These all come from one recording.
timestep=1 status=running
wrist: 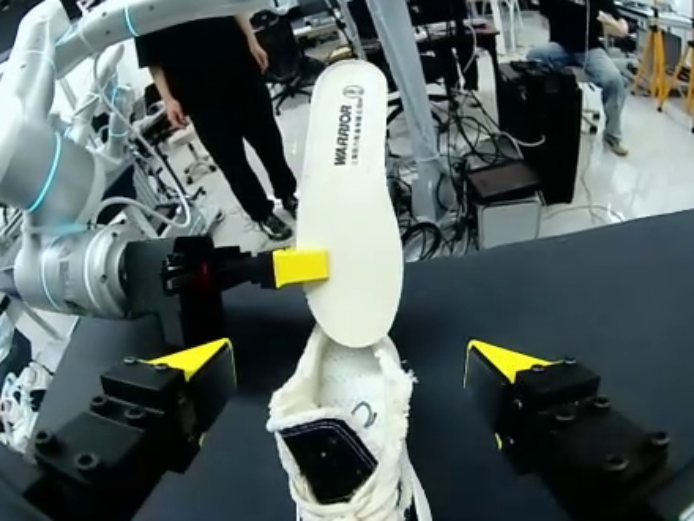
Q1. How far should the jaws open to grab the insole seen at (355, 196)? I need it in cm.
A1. 7.0 cm

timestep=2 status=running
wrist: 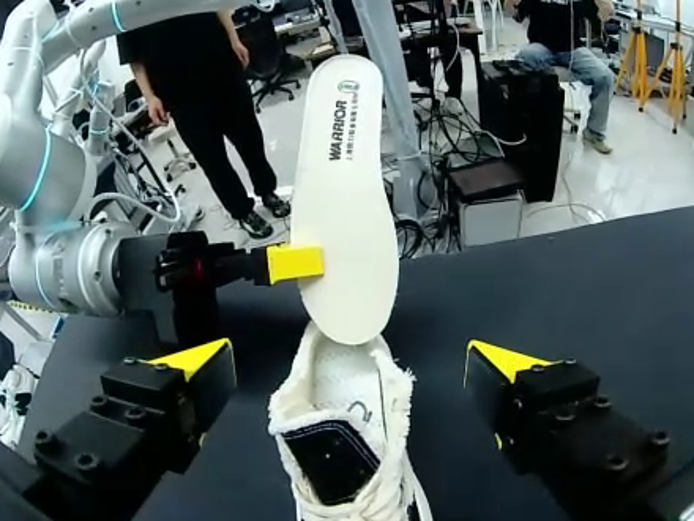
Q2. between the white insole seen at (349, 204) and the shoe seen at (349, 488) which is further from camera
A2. the white insole

